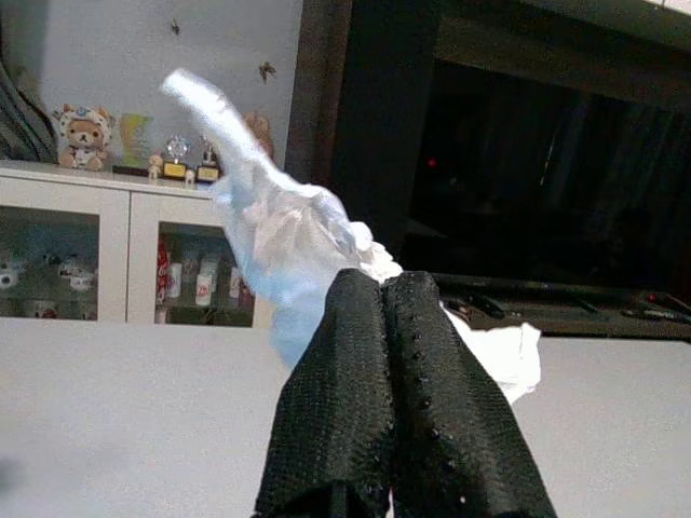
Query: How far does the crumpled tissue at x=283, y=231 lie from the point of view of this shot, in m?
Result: It's 0.130 metres away.
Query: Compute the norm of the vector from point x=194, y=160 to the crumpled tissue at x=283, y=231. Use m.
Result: Straight line: 1.132 metres.
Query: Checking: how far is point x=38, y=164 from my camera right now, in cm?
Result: 101.5 centimetres or so.
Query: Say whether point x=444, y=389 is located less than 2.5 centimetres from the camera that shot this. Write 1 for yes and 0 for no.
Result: 0
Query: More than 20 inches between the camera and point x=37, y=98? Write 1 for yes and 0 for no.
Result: 1
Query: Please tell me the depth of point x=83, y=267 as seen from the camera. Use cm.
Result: Its depth is about 101.5 centimetres.
